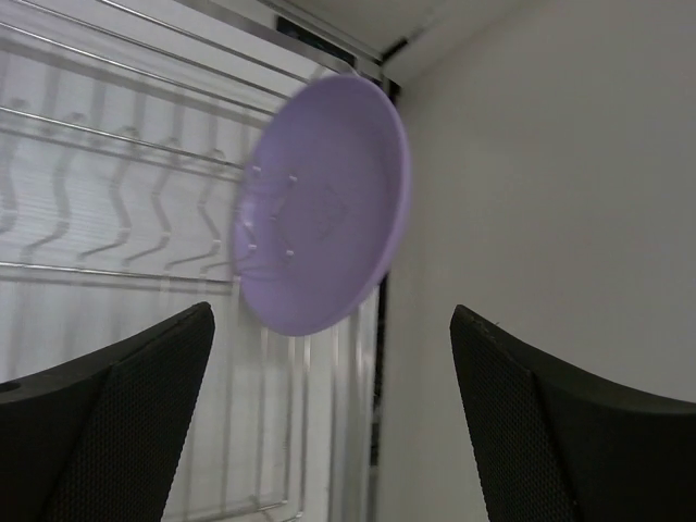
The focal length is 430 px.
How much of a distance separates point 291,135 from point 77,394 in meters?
0.318

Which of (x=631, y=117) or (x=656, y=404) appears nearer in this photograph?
(x=656, y=404)

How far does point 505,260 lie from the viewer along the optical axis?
425mm

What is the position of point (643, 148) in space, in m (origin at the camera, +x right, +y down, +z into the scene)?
(0.233, -0.094, 0.333)

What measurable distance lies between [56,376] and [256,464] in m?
0.347

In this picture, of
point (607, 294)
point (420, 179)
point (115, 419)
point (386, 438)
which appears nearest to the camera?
point (115, 419)

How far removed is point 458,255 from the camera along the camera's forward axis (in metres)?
0.476

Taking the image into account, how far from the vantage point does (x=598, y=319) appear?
343 millimetres

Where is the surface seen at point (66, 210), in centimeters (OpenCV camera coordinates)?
(-21.7, -4.4, 32.4)

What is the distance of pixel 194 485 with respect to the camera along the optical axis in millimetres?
356

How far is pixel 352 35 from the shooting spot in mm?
528

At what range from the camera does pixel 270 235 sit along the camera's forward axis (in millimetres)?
372

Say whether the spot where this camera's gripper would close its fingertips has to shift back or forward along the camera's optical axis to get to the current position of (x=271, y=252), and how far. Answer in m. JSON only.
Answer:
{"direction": "forward", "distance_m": 0.215}

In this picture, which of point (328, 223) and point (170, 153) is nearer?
point (328, 223)

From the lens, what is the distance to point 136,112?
1.180ft

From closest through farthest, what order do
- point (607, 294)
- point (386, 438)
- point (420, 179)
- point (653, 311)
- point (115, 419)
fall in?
point (115, 419) < point (653, 311) < point (607, 294) < point (386, 438) < point (420, 179)

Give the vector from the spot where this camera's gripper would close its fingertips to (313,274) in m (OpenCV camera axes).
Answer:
(-0.020, -0.011, 0.174)

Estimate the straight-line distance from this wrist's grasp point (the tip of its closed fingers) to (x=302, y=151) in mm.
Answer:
239

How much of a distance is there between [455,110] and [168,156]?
1.086 ft

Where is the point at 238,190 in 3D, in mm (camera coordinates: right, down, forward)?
(-104, -73, 405)

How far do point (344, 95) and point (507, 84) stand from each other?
8.99 inches

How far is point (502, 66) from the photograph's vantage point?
18.06 inches

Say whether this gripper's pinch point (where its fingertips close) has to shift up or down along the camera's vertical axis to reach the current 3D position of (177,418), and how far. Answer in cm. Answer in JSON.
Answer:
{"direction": "down", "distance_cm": 2.6}

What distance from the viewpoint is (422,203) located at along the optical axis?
53.7 cm

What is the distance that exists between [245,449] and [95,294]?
186 mm

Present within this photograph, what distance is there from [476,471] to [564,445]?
397mm
